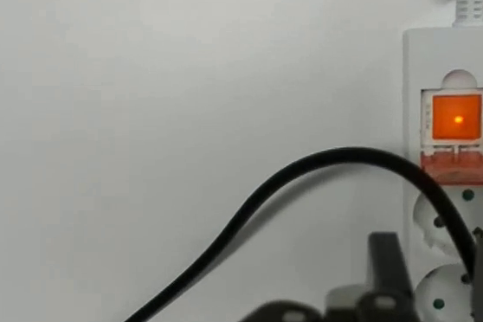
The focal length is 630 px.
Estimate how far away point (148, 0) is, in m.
0.33
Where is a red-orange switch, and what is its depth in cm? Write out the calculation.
Position in the image: (455, 109)
Endpoints: (433, 117), (480, 117)
Size in the image = 480 − 433 = 47 px
True size ≈ 2.1 cm
Depth = focal length × true size ÷ size in the image = 630 × 2.1 ÷ 47 = 28.1 cm
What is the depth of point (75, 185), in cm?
35.2
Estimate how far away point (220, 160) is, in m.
0.34
